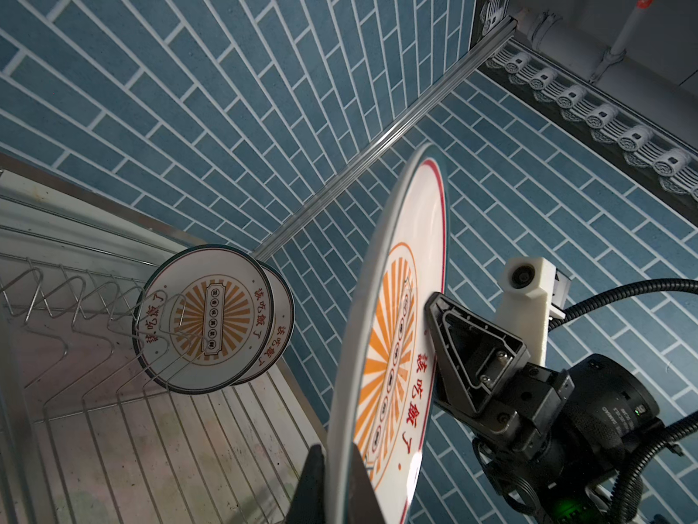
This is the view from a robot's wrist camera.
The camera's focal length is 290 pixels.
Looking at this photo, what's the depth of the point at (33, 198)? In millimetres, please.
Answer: 379 millimeters
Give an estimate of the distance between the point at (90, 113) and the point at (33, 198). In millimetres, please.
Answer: 136 millimeters
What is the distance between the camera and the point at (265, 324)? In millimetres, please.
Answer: 359 millimeters
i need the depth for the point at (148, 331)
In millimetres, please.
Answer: 340 millimeters
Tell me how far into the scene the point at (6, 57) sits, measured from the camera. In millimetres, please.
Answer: 338 millimeters
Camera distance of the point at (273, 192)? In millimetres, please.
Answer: 750 millimeters
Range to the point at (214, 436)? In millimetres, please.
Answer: 375 millimeters
